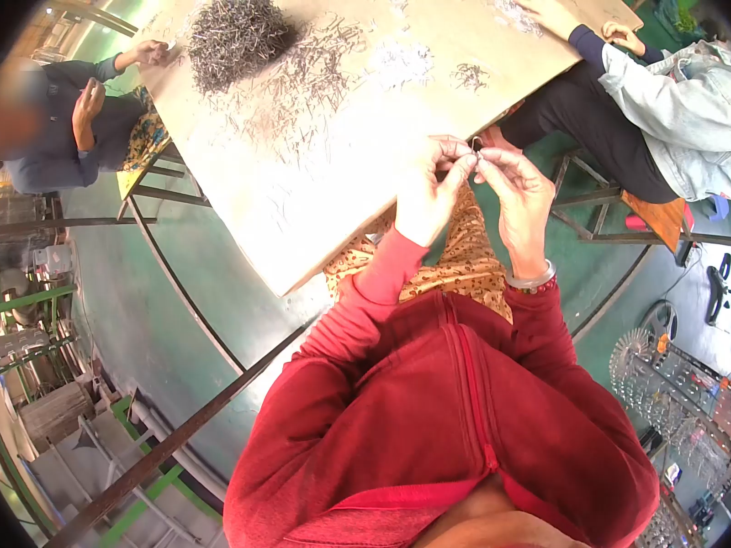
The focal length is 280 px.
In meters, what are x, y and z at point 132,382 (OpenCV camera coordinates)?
(-2.051, 0.926, 1.676)

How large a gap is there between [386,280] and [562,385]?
0.240m

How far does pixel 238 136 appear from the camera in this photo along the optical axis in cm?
43.3

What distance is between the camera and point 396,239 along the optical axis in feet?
0.925

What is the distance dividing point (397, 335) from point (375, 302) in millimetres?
91

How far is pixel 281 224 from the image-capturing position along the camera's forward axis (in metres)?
0.440

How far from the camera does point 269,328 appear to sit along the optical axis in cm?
131.4

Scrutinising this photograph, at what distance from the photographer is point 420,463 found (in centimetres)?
16.4

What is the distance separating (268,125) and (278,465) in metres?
0.488

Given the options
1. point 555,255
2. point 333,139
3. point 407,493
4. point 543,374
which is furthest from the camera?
point 555,255

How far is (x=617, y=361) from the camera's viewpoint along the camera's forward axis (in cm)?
58.9

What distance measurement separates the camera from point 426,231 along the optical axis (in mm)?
265

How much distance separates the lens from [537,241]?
25.1 cm

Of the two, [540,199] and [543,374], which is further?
[543,374]

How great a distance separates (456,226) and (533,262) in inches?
18.33

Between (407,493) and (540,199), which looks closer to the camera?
(407,493)

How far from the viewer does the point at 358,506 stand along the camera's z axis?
11.0 centimetres

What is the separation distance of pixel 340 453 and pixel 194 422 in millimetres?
592

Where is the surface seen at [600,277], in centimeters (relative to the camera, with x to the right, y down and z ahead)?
(115.2, 0.9, 102.1)

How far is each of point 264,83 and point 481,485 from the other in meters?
0.636

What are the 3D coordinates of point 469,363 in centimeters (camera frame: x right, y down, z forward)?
(9.5, 8.2, 23.7)

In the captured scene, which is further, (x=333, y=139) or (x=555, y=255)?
(x=555, y=255)

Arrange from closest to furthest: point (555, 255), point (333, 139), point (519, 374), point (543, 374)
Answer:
point (519, 374) < point (543, 374) < point (333, 139) < point (555, 255)
